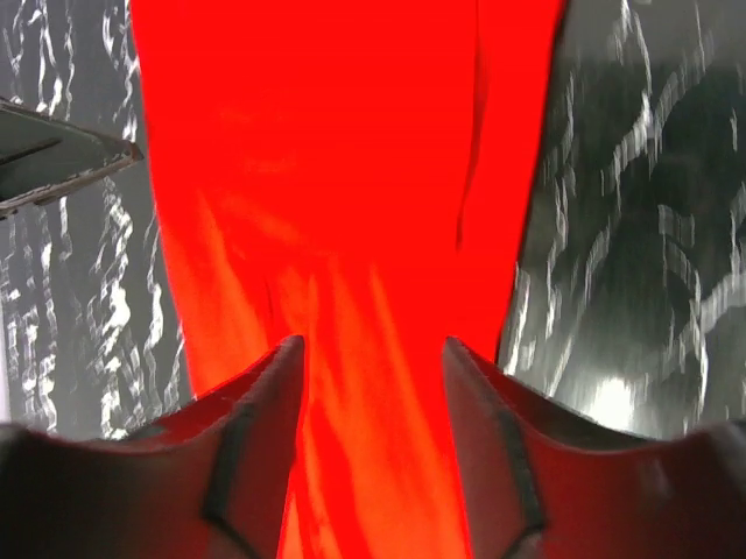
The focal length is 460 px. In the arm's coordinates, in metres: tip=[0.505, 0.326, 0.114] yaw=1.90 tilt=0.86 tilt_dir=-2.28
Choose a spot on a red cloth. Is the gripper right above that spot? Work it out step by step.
Red cloth: at (311, 133)
Going straight down, the gripper lands at: (466, 298)
Offset right in the picture: about -0.088 m
Offset up in the picture: about 0.085 m
Picture right, in the arm's axes = (cos(yaw), sin(yaw)) = (cos(1.90), sin(1.90)) = (-0.323, 0.946)
Picture up, in the arm's axes = (-sin(yaw), cos(yaw)) = (-0.946, -0.323)
Move = offset right * picture right + offset up * picture up = -0.088 * (-0.323, 0.946) + 0.085 * (-0.946, -0.323) = (-0.052, -0.111) m
New position = tip + move = (0.505, 0.326) + (-0.052, -0.111) = (0.453, 0.215) m
Length of the move = sqrt((-0.052)^2 + (-0.111)^2) = 0.123 m
Lined up (within 0.02 m)? 0.123 >= 0.02, so no
